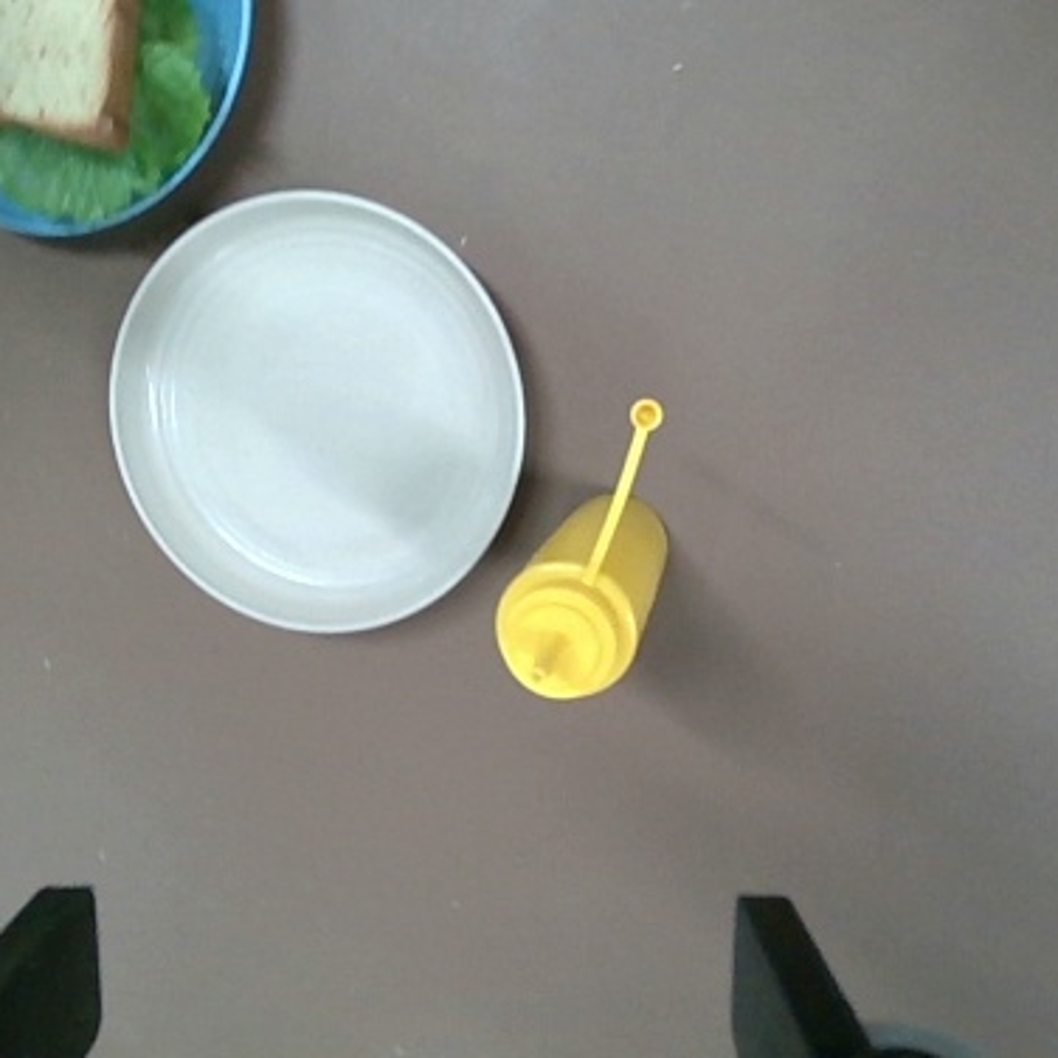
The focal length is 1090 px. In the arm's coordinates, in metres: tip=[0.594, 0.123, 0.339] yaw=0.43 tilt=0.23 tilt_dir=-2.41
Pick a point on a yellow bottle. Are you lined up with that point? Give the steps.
Yellow bottle: pixel (575, 609)
Going straight down, the gripper lands at: (590, 595)
Offset right in the picture: about -0.005 m
Offset up in the picture: about -0.004 m
Picture right, in the arm's axes = (cos(yaw), sin(yaw)) = (cos(0.43), sin(0.43)) = (0.909, 0.417)
Picture up, in the arm's axes = (-sin(yaw), cos(yaw)) = (-0.417, 0.909)
Move = offset right * picture right + offset up * picture up = -0.005 * (0.909, 0.417) + (-0.004) * (-0.417, 0.909) = (-0.003, -0.006) m
New position = tip + move = (0.594, 0.123) + (-0.003, -0.006) = (0.591, 0.117) m
Distance to move = sqrt((-0.003)^2 + (-0.006)^2) = 0.007 m
Lined up (within 0.02 m)? 0.007 < 0.02, so yes
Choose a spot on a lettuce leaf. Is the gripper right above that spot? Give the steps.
Lettuce leaf: pixel (54, 178)
Going straight down, the gripper lands at: (590, 595)
Offset right in the picture: about -0.258 m
Offset up in the picture: about 0.155 m
Picture right, in the arm's axes = (cos(yaw), sin(yaw)) = (cos(0.43), sin(0.43)) = (0.909, 0.417)
Picture up, in the arm's axes = (-sin(yaw), cos(yaw)) = (-0.417, 0.909)
Move = offset right * picture right + offset up * picture up = -0.258 * (0.909, 0.417) + 0.155 * (-0.417, 0.909) = (-0.299, 0.033) m
New position = tip + move = (0.594, 0.123) + (-0.299, 0.033) = (0.295, 0.156) m
Distance to move = sqrt((-0.299)^2 + 0.033^2) = 0.301 m
Lined up (within 0.02 m)? 0.301 >= 0.02, so no
